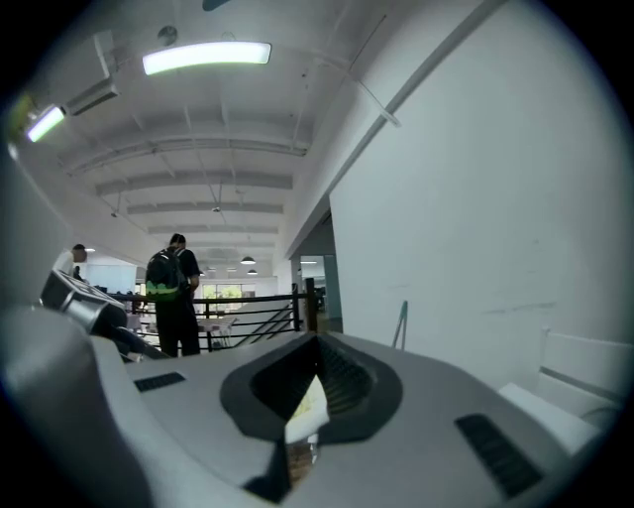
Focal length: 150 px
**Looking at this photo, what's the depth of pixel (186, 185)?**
About 258 cm

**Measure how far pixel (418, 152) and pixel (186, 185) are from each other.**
About 418 cm

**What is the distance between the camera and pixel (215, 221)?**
About 446 cm

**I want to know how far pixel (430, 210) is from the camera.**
About 60 cm

